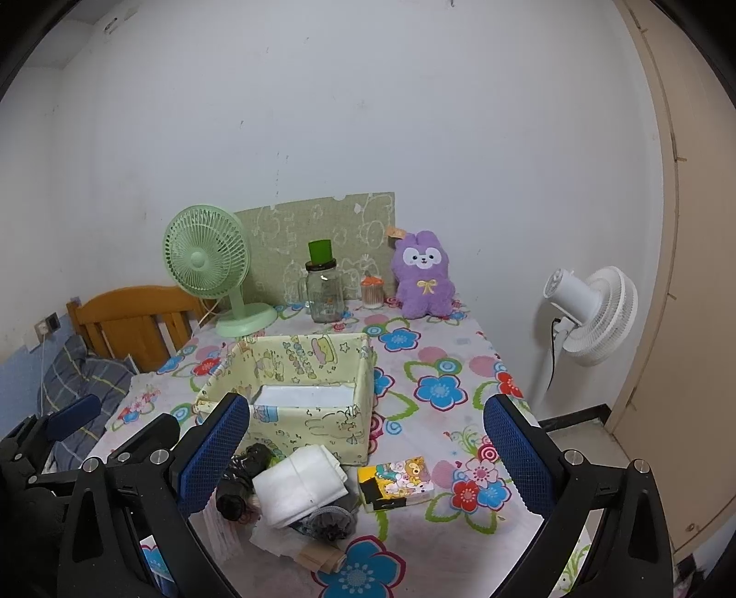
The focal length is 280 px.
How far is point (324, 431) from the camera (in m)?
0.27
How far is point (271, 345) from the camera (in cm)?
40.5
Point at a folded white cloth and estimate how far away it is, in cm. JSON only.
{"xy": [302, 483], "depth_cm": 22.7}
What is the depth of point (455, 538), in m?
0.20
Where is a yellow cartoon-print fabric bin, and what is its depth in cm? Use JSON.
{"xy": [364, 392], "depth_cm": 29.6}
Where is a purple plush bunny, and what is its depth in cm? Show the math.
Location: (422, 276)
Opposite edges: (396, 280), (448, 272)
Span in the image = √((448 − 396)² + (280 − 272)²) = 53 px
Real span ≈ 12.5 cm
Distance = focal length × real span / span in the image = 280 × 12.5 / 53 = 66.0 cm
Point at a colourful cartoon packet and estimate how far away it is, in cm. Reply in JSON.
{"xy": [395, 483], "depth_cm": 25.2}
